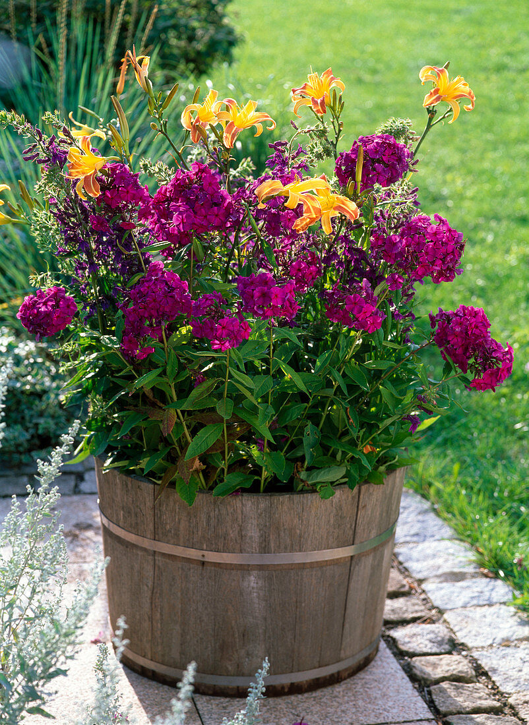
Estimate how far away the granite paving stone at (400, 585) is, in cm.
271.9
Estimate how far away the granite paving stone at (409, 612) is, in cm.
258.8
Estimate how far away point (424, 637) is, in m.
2.44
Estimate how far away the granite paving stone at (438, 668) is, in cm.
229.1
